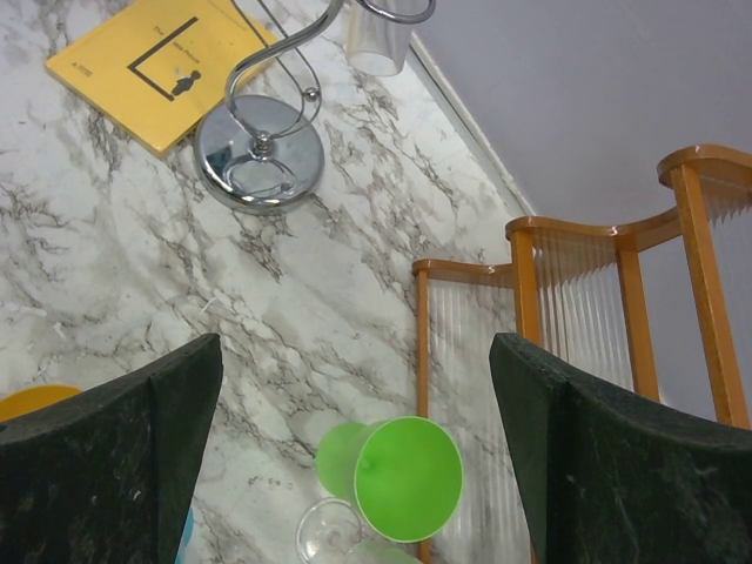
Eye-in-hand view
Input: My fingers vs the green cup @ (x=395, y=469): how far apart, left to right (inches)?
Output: 0.9 in to the right
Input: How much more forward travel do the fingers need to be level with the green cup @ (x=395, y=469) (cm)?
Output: 5.3 cm
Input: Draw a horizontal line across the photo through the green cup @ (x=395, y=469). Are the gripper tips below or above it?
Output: above
